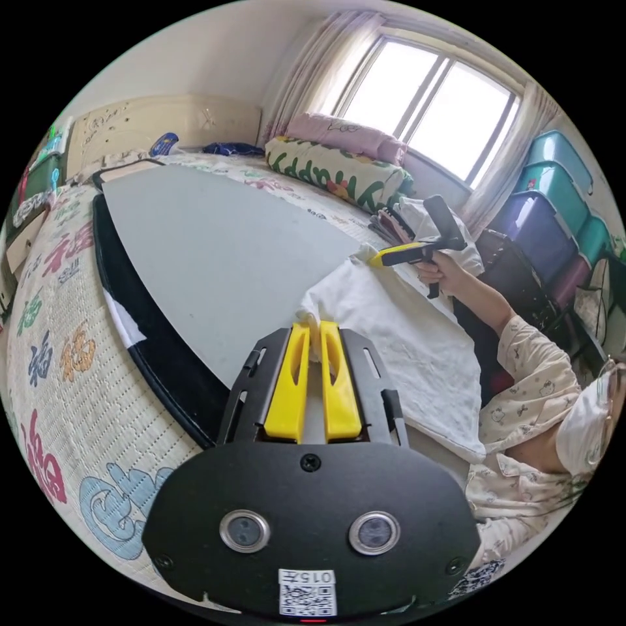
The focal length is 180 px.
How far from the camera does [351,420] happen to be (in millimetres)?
65

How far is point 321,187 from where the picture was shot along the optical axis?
1088mm

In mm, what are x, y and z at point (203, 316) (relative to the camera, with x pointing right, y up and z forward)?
(-160, 5, 233)

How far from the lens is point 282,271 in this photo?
13.87 inches

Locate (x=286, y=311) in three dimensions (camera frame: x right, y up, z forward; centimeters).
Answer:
(-4.7, 1.4, 29.2)

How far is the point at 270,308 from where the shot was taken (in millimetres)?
285

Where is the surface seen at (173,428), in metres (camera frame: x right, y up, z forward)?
(-0.161, -0.121, 0.147)

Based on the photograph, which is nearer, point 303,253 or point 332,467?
point 332,467

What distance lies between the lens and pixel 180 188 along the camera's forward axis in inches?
18.91

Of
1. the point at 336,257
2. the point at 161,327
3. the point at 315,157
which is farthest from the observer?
the point at 315,157

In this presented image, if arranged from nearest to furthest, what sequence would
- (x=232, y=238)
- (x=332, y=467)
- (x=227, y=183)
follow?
1. (x=332, y=467)
2. (x=232, y=238)
3. (x=227, y=183)

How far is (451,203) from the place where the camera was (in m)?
1.095

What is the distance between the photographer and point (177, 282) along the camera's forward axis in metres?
0.246

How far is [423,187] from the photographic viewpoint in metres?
1.173

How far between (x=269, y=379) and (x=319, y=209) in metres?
0.838

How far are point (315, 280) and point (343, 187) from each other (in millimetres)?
1019

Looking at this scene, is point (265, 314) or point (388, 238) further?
point (388, 238)

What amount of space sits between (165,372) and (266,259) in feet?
0.912

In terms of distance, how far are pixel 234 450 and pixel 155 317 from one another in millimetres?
258

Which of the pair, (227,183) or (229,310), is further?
(227,183)

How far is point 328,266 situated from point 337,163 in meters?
1.039

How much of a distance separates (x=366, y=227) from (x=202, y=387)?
90.3 cm

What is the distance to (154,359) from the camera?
17.4 cm
